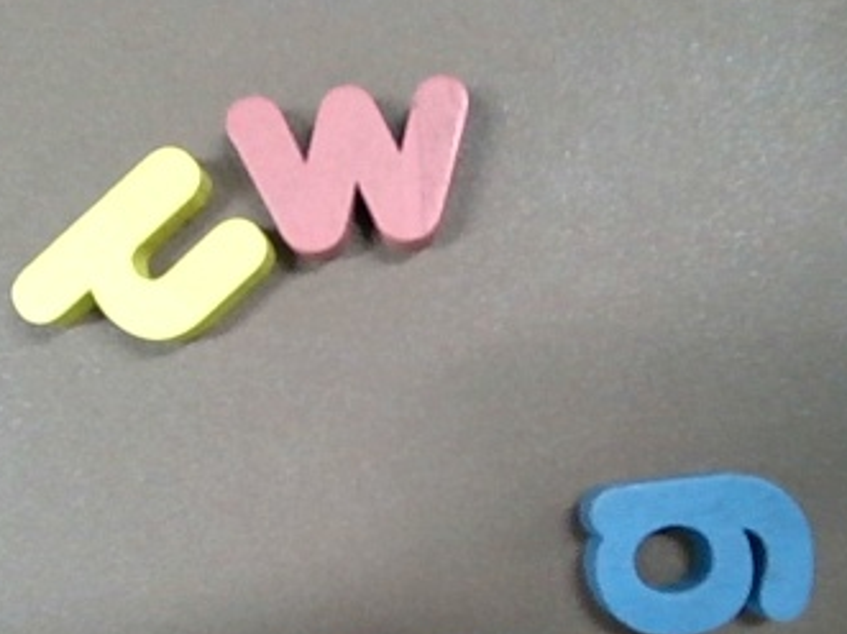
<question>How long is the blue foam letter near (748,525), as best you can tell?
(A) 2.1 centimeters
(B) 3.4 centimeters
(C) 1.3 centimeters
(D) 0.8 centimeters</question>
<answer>(B) 3.4 centimeters</answer>
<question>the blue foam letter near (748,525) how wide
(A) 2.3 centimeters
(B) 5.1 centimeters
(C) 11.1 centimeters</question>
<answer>(A) 2.3 centimeters</answer>
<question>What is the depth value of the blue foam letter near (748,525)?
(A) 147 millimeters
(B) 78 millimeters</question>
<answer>(A) 147 millimeters</answer>
